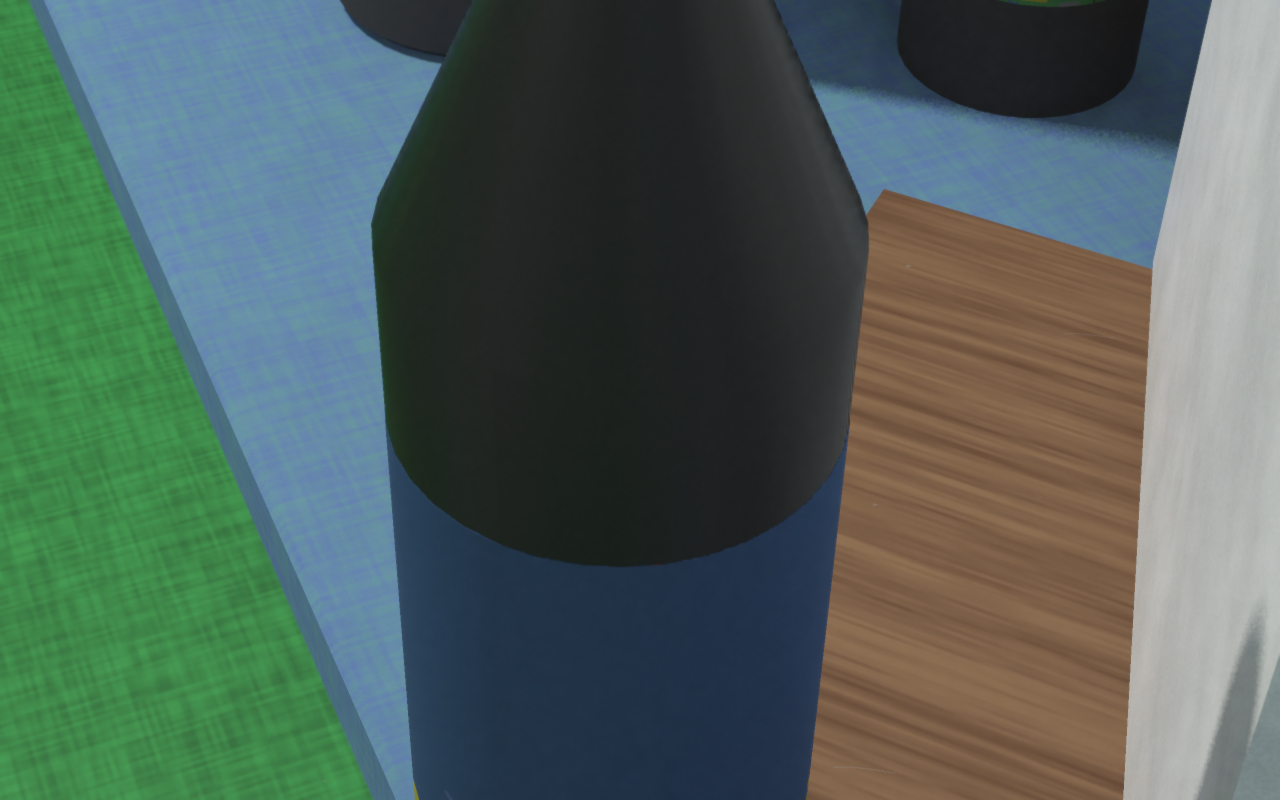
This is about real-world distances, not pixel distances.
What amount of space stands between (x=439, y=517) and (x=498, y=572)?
0.013 metres

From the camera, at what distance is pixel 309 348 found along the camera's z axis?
0.602 meters

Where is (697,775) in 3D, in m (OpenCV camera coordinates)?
(0.010, 0.063, 0.377)

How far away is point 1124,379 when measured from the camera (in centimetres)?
59.7

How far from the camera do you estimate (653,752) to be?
1.212 feet

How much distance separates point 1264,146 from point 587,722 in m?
0.171

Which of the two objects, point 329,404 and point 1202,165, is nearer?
point 1202,165

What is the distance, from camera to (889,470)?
57.0cm

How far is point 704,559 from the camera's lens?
341mm

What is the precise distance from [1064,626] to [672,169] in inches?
10.29

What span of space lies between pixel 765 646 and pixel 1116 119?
1.212 ft

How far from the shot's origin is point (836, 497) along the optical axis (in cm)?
36.4

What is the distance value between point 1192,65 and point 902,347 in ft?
0.573

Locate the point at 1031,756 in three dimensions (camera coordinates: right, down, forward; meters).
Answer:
(0.088, 0.080, 0.503)

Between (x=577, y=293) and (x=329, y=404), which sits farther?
(x=329, y=404)

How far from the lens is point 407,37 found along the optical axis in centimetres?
70.0

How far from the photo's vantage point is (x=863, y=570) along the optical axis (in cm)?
54.4

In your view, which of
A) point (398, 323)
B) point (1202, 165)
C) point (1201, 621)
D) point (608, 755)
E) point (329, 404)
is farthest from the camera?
point (329, 404)

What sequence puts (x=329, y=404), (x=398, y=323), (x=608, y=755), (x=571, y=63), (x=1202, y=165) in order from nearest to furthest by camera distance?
(x=571, y=63)
(x=398, y=323)
(x=608, y=755)
(x=1202, y=165)
(x=329, y=404)

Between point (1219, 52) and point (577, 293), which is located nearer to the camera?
point (577, 293)

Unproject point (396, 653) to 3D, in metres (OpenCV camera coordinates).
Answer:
(-0.057, 0.059, 0.524)

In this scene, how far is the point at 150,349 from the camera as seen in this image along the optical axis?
167.3 cm

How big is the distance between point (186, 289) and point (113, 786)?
2.711 ft
